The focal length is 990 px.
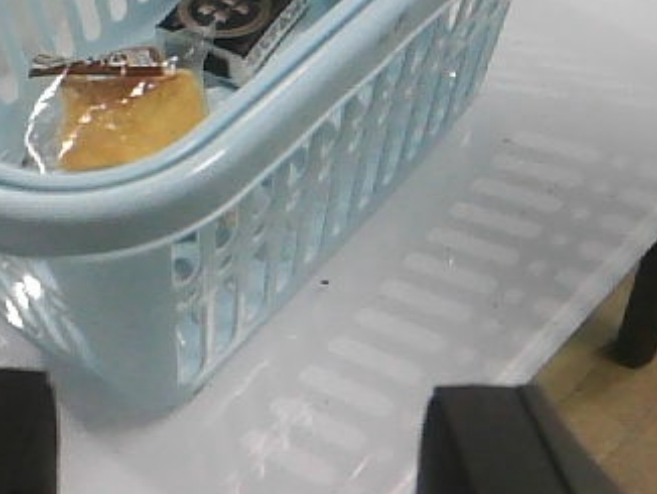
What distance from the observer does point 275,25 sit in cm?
50.7

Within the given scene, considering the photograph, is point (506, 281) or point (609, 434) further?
point (609, 434)

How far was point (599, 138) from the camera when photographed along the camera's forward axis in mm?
507

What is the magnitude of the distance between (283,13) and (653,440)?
95.6cm

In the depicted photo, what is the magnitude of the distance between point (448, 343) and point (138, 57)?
18.7cm

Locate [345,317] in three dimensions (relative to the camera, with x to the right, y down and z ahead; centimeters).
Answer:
(0.7, 3.1, 44.1)

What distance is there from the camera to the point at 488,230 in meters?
0.472

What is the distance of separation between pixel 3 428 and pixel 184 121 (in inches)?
13.49

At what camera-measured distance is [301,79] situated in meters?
0.268

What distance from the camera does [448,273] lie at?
457 millimetres

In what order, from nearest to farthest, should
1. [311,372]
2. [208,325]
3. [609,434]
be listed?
[208,325]
[311,372]
[609,434]

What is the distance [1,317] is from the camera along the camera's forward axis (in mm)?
432

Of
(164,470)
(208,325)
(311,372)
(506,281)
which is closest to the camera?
(208,325)

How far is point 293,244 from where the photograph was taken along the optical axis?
1.293ft

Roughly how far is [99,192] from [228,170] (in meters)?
0.034

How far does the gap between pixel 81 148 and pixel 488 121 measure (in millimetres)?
210

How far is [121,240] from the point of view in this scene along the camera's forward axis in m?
0.246

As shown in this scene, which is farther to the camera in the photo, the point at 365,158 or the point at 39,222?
the point at 365,158

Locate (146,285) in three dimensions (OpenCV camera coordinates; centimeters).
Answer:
(-5.7, 1.2, 30.7)

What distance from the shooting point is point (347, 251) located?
46.0 centimetres

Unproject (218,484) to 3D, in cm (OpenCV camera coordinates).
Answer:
(-4.4, 9.5, 39.5)

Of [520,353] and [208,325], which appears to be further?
[520,353]

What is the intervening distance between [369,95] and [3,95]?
20.4 centimetres
